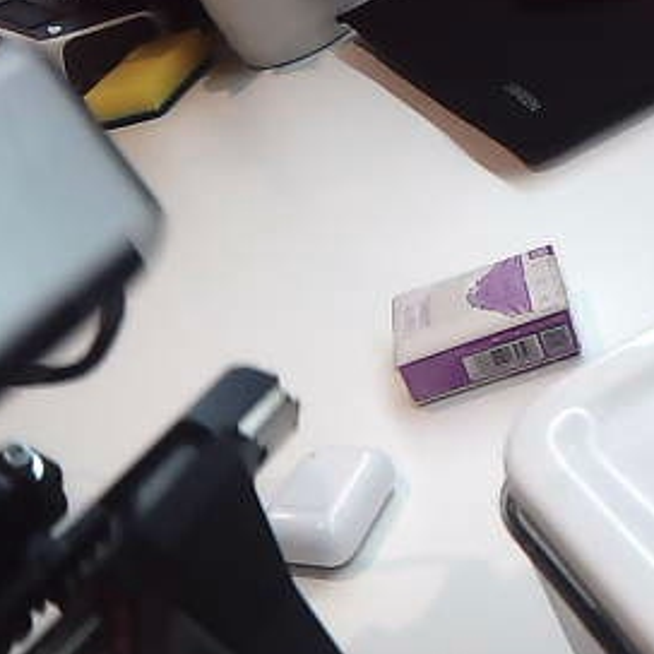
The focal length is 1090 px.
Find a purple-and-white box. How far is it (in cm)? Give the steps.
Pixel: (486, 325)
Edges: (395, 352), (565, 298)
Apparent span = sqrt((565 - 395)^2 + (352 - 298)^2) = 178 px
Real span ≈ 7.3 cm
Distance = focal length * real span / apparent span = 1090 * 7.3 / 178 = 44.7 cm
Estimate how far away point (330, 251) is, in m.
0.62
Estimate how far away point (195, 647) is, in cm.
17.2
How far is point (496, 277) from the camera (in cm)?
46.9
